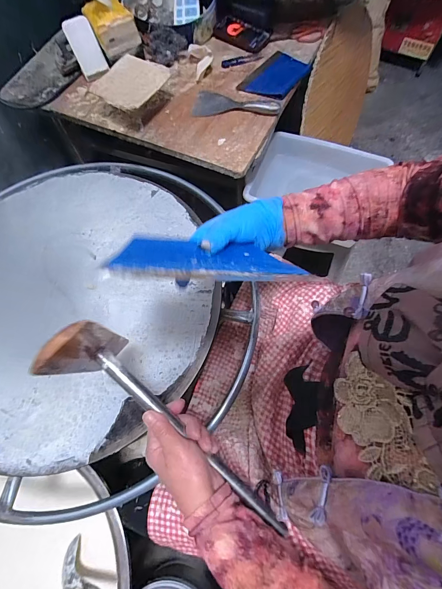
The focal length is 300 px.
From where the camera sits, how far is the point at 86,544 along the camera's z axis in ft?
2.120

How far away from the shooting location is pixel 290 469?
420 mm

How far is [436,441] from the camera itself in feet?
0.575

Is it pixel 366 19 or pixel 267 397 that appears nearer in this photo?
pixel 267 397

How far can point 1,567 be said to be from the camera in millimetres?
641

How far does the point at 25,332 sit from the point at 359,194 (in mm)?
577

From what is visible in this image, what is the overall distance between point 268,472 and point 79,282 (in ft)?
1.525

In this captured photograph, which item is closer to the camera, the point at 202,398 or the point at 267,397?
the point at 267,397

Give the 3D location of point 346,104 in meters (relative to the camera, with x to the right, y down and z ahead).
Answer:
(0.462, -0.701, 1.103)

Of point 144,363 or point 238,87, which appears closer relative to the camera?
point 144,363

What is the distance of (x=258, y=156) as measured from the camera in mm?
735

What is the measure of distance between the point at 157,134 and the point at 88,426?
0.664m

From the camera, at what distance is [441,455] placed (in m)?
0.173

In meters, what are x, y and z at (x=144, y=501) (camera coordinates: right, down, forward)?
(-0.127, 0.346, 0.501)

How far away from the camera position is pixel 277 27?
0.884 m

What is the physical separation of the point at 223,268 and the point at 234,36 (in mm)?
951

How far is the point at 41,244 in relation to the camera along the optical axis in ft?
1.967

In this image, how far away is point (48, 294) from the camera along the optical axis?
559 mm

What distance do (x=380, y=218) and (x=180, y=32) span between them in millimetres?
826

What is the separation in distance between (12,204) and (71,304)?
0.925ft

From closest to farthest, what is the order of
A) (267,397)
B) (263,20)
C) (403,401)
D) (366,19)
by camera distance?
(403,401) < (267,397) < (263,20) < (366,19)

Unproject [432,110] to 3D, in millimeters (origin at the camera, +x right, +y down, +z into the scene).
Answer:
(1032, -896, 1460)

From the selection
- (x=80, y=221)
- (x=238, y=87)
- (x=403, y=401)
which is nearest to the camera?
(x=403, y=401)
